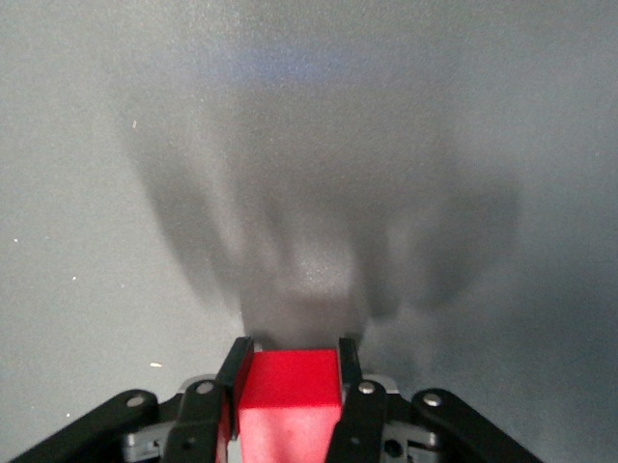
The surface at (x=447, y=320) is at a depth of 155 mm.
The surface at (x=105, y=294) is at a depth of 155 mm.
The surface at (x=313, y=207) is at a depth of 141 mm.
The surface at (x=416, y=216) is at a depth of 141 mm.
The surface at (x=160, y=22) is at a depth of 122 mm.
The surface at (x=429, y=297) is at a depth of 152 mm.
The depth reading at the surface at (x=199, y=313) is 157 mm.
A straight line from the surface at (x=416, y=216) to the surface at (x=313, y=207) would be 39 mm long.
